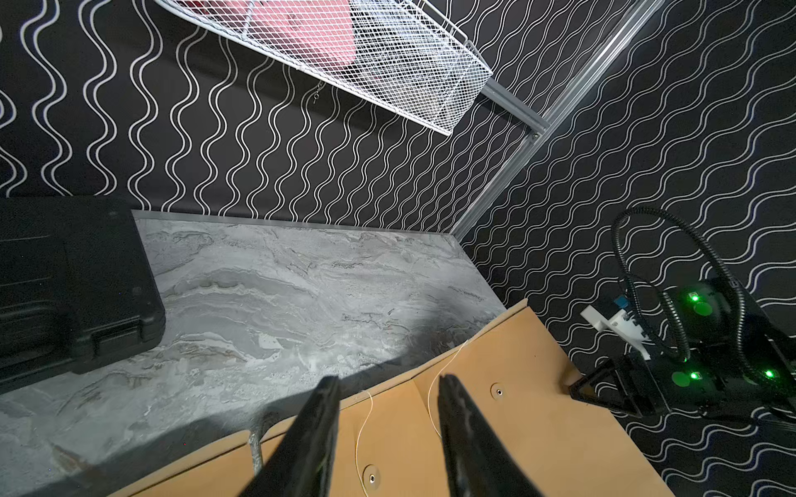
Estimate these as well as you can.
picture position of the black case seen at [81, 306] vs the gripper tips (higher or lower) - higher
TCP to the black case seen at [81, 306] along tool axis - 5.5 inches
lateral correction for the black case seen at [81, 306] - left
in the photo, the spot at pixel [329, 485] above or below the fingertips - below
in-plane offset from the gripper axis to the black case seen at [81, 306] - 11.3 inches to the left and 3.3 inches down
